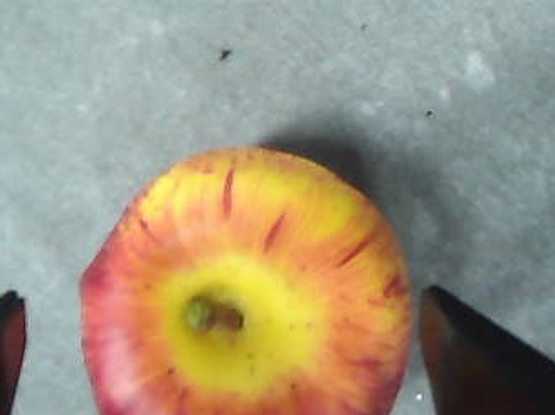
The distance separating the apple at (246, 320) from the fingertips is 0.02 m.
